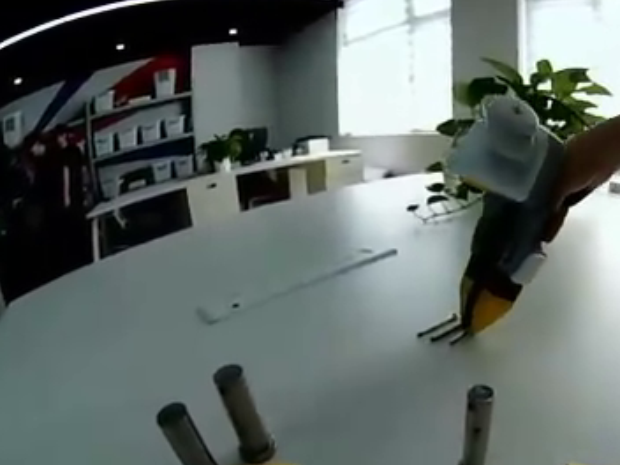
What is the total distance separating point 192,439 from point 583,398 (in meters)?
0.265

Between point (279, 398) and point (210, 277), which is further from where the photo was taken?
point (210, 277)

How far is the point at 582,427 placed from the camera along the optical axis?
6.69 inches

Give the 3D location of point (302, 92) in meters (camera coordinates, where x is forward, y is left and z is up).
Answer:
(5.326, 0.225, 2.081)

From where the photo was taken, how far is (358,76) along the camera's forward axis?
4.283 meters

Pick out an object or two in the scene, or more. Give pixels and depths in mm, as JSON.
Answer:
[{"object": "lone pin", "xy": [476, 430], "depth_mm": 153}]

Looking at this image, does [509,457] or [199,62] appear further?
[199,62]

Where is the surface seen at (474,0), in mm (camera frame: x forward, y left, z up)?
(2481, -1150, 2023)

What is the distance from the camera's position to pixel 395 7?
138.48 inches

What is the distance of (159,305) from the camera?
1.627ft

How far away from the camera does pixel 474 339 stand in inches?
11.83

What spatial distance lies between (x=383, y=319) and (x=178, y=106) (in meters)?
5.640

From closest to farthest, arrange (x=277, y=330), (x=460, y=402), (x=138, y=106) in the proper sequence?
(x=460, y=402)
(x=277, y=330)
(x=138, y=106)

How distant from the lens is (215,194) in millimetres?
2989

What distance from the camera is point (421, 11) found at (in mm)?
3193

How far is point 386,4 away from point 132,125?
365.5 centimetres

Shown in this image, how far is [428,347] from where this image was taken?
300 millimetres

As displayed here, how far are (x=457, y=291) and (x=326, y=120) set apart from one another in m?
4.746
